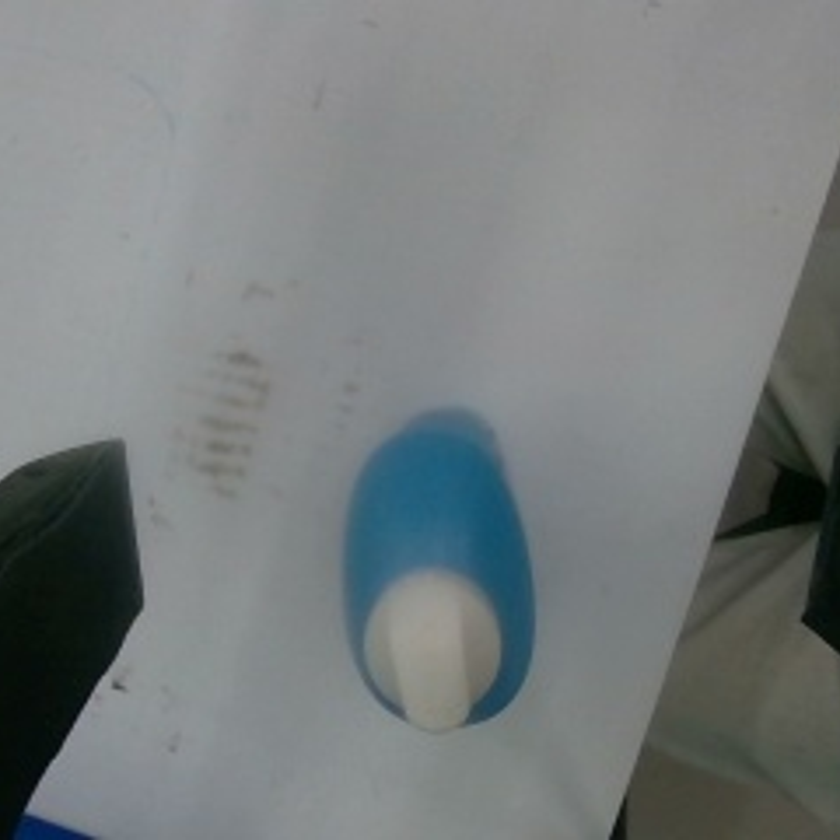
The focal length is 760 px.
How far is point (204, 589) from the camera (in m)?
0.381
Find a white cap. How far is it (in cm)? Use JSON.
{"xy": [435, 645], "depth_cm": 17.3}
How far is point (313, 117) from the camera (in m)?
0.361
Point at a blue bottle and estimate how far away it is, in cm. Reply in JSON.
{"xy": [439, 589], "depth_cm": 18.3}
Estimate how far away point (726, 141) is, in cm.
34.5
